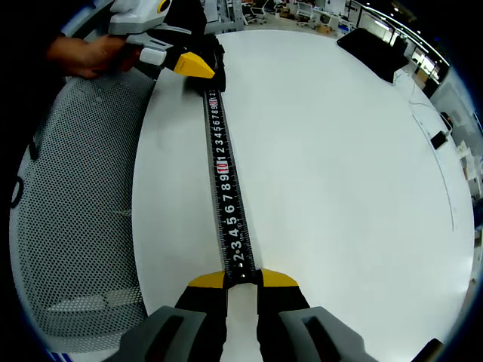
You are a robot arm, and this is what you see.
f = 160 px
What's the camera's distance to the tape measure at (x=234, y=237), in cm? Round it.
about 12 cm
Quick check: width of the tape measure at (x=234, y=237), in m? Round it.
about 0.02 m
